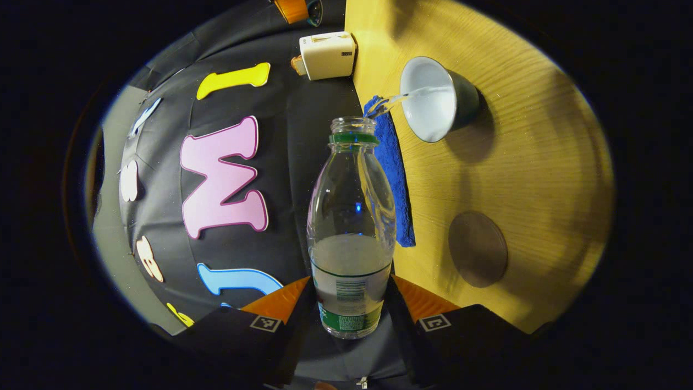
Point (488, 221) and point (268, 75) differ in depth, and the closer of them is point (488, 221).
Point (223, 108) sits 39 cm from the camera.
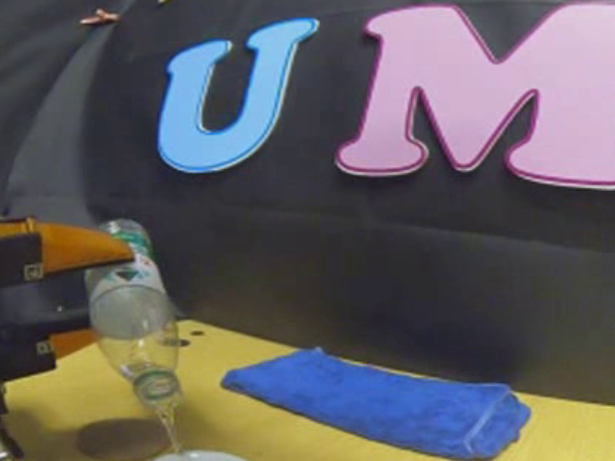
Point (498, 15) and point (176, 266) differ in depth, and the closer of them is point (498, 15).
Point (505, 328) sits 53 cm from the camera.
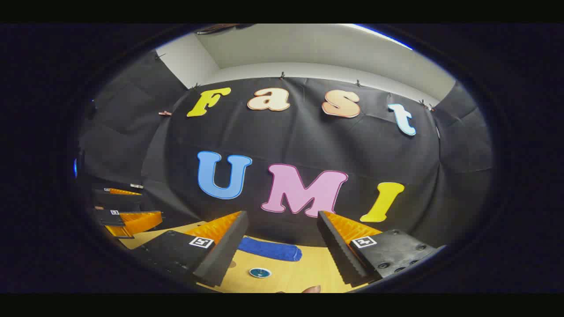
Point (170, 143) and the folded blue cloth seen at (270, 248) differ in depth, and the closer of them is the folded blue cloth seen at (270, 248).
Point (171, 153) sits 80 cm from the camera.
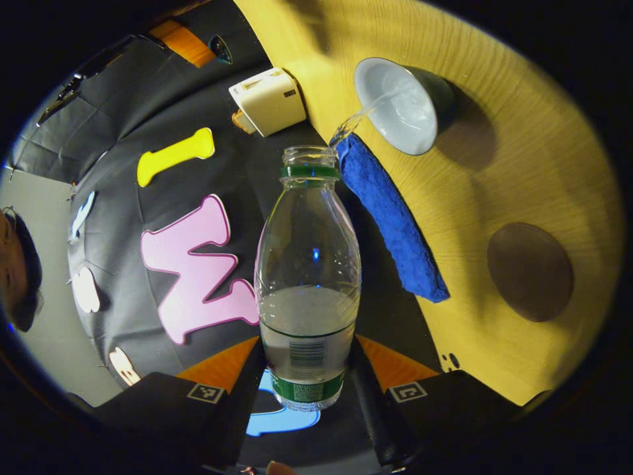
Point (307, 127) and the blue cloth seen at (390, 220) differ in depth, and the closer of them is the blue cloth seen at (390, 220).
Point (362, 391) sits 8 cm from the camera.
